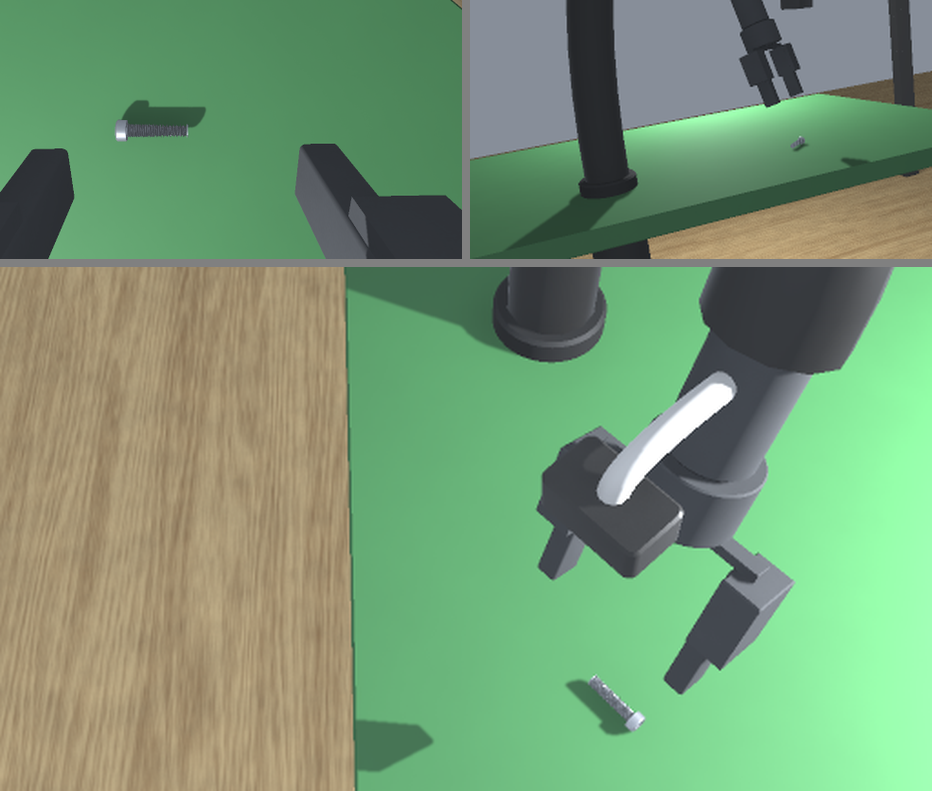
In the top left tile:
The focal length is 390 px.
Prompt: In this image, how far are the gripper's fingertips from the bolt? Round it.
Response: roughly 8 cm

